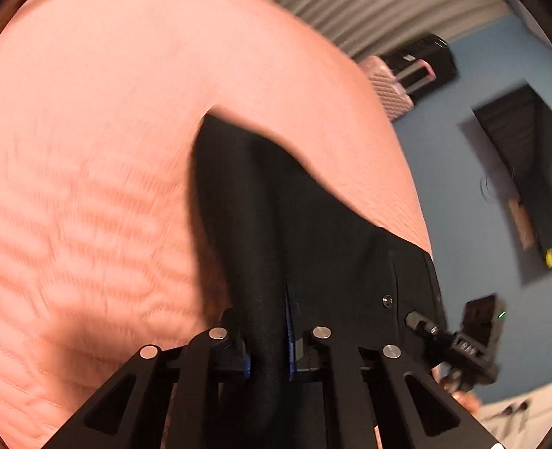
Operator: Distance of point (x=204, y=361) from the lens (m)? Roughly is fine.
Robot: Close to 0.06 m.
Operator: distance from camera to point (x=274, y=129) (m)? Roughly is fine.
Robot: It's roughly 0.30 m from the lens.
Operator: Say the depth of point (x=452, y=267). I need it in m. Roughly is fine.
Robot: 1.04 m.
